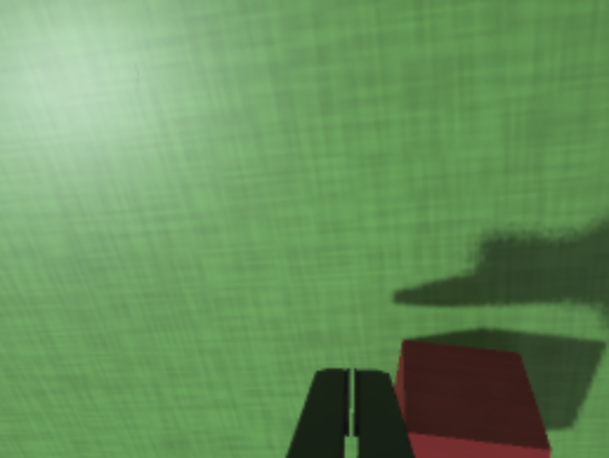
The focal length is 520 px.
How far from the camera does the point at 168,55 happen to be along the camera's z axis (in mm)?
121

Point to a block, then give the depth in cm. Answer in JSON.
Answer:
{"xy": [473, 435], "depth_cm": 11.8}

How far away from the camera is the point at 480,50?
11.0cm

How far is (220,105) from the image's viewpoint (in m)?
0.12

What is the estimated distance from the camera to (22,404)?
0.18 m

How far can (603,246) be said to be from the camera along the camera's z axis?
0.13 metres

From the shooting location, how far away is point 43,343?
0.550 ft

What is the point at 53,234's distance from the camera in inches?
5.83
